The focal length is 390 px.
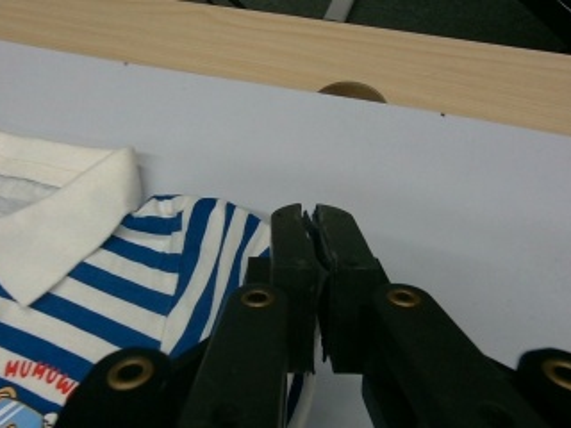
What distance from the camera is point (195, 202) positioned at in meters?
0.184

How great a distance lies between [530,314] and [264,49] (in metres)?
0.235

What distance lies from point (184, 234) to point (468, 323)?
5.05 inches

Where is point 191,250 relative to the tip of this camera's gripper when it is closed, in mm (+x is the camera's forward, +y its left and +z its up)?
(64, 49, -8)

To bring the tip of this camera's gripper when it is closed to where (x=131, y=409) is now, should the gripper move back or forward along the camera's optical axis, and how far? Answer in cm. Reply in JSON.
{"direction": "back", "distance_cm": 6.7}

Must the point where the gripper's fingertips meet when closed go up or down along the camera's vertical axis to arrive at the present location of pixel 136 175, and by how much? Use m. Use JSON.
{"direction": "up", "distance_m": 0.028}

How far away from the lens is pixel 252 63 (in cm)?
27.7

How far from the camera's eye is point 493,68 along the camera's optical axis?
0.261 m

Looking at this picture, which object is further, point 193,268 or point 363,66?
point 363,66

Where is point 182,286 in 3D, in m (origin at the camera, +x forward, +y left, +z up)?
(0.170, 0.045, -0.032)

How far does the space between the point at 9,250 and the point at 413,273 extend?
0.597 feet

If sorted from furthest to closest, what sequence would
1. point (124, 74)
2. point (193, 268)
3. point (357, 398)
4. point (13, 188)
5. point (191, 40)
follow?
1. point (191, 40)
2. point (124, 74)
3. point (13, 188)
4. point (193, 268)
5. point (357, 398)

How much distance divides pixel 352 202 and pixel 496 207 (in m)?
0.067

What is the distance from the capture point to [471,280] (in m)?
0.168

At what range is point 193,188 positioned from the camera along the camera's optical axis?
0.654 feet

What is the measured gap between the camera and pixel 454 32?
1.200 m

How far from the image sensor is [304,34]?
0.948 feet

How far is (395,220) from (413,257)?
0.065 ft

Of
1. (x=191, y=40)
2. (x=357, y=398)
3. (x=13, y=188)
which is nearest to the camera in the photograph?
(x=357, y=398)

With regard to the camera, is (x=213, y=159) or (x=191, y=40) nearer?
(x=213, y=159)

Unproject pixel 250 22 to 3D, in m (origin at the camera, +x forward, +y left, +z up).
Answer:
(0.299, 0.027, 0.149)

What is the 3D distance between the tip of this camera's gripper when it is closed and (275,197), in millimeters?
84

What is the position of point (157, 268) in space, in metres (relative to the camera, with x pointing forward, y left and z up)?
(0.175, 0.058, -0.025)

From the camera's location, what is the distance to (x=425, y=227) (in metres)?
0.181

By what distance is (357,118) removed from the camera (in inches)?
8.44

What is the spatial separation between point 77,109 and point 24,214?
0.279 feet
